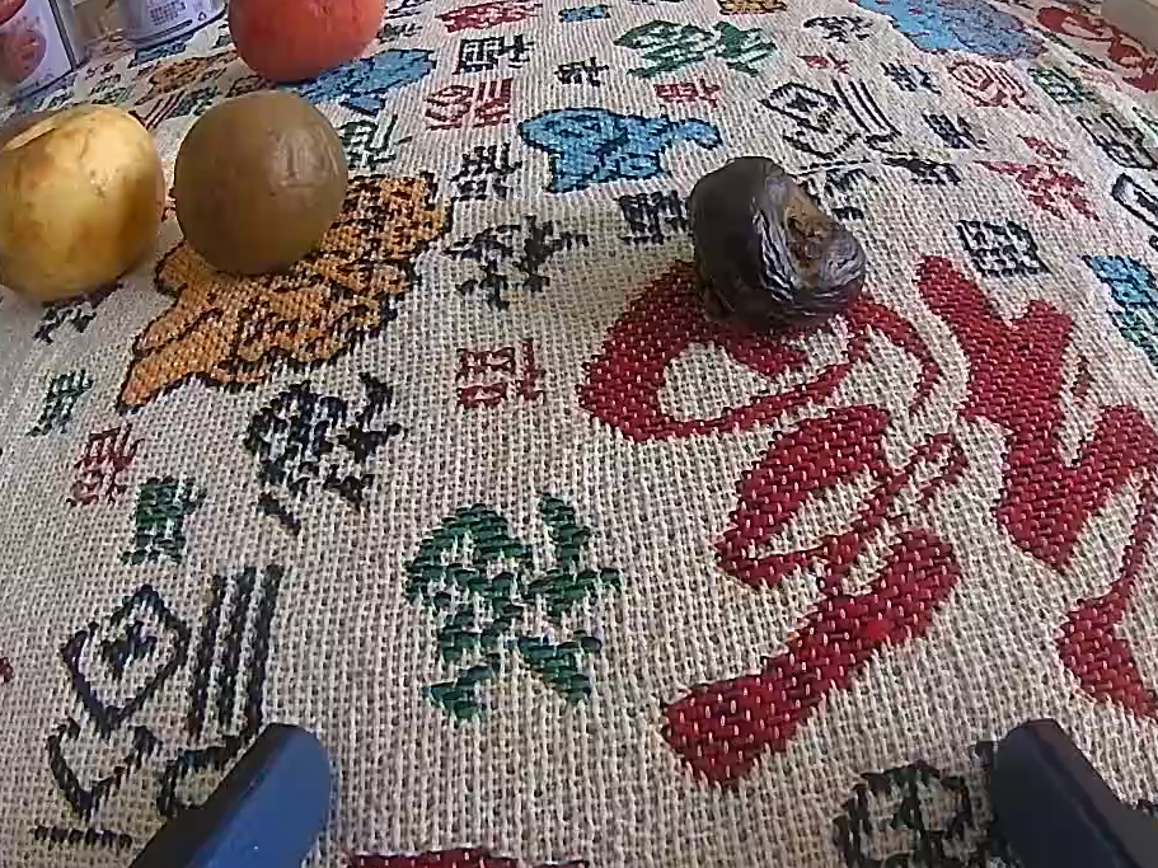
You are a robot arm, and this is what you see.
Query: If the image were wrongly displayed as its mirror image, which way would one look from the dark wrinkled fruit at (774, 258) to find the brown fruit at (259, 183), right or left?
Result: right
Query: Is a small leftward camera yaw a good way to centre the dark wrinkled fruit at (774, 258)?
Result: no
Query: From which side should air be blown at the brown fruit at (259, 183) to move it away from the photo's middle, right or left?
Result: right
